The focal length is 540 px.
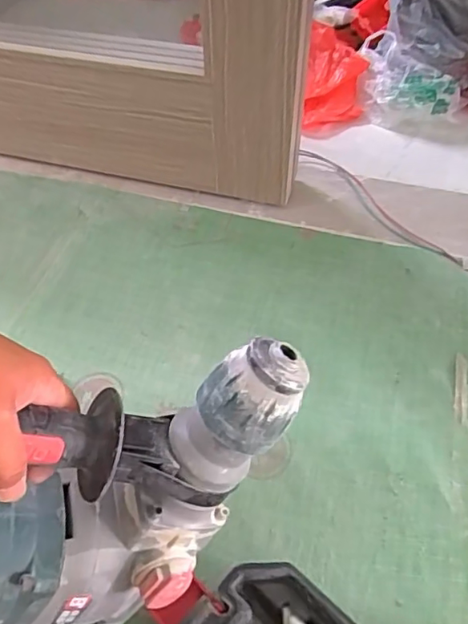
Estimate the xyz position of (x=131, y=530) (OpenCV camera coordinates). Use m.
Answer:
(-0.068, 0.143, 0.369)

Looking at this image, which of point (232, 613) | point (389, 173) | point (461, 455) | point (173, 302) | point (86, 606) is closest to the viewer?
point (86, 606)

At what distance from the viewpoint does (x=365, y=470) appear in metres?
0.616

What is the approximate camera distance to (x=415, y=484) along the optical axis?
1.981ft

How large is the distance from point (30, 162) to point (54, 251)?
252 mm

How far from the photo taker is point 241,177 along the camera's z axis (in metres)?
0.848

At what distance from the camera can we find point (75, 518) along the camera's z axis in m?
0.378

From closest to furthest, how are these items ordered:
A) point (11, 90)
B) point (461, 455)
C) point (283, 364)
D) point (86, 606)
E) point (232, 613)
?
point (283, 364)
point (86, 606)
point (232, 613)
point (461, 455)
point (11, 90)

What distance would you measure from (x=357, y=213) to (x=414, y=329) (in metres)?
0.225

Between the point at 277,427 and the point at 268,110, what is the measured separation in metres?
0.549

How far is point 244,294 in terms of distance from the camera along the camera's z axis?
0.767 metres

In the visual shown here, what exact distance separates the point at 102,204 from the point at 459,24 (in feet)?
2.421

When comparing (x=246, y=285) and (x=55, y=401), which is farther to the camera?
(x=246, y=285)

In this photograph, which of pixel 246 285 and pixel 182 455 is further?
pixel 246 285

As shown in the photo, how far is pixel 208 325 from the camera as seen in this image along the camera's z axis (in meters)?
0.742

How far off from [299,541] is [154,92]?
616mm

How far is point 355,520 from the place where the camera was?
1.913 feet

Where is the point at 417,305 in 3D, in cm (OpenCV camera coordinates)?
(25.5, -1.1, 75.5)

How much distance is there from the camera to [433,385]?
2.223 ft

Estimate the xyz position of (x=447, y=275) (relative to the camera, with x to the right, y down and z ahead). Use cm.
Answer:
(30.7, -5.4, 78.2)

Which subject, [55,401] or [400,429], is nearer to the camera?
[55,401]

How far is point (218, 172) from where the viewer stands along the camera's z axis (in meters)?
0.853

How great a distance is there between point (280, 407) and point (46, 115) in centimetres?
73.7
